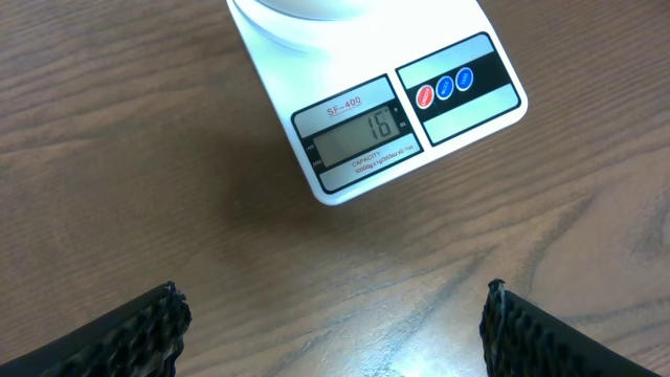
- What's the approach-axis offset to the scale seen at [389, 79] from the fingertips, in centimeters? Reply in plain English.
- Looking down the gripper's axis, the fingertips are behind the scale seen at [389, 79] by 15.4 cm.
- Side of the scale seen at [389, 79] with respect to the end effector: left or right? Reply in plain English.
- To reach the scale seen at [389, 79], the hand has to go right.
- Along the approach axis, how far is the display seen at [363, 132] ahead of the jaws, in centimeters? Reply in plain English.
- The remaining forward travel before the fingers are even with the display seen at [363, 132] is 13.5 cm.
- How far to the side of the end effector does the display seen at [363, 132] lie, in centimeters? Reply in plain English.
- The side offset from the fingertips to the display seen at [363, 132] works out to 1.6 cm right.
